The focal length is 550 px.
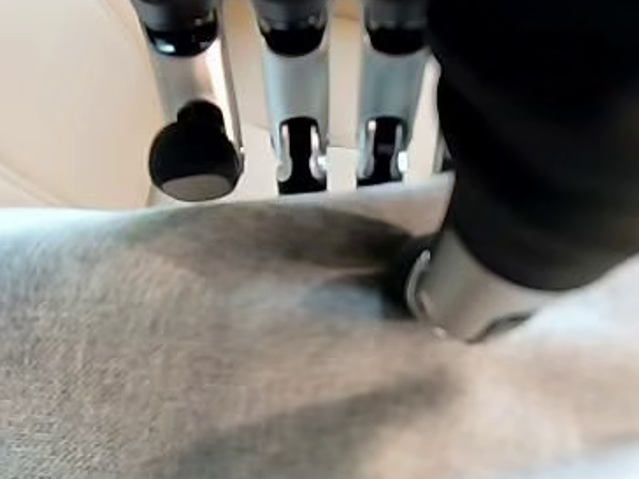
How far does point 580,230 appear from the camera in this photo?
0.221 ft

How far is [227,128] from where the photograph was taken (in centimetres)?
14.3

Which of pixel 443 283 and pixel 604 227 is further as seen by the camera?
pixel 443 283

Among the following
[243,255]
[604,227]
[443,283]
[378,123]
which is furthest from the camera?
[378,123]

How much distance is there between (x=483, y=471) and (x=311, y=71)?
0.364 ft

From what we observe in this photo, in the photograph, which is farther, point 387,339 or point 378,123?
point 378,123

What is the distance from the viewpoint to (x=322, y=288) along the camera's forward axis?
11.9 centimetres

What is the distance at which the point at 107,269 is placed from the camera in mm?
114

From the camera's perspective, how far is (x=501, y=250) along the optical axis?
0.077 m

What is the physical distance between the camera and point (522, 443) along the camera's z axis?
107 mm

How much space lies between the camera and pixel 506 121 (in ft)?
0.194

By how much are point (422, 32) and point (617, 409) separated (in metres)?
0.095

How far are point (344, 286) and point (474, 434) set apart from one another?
41 mm

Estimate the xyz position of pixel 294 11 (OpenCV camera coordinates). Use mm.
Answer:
(-5, -52, 128)

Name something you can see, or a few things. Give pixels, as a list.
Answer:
- grey cloth [197, 446]

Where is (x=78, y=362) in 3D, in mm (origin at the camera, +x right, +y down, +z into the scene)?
(-45, 23, 109)

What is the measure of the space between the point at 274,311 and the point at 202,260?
1.8 centimetres

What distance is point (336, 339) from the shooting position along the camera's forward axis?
0.113 m
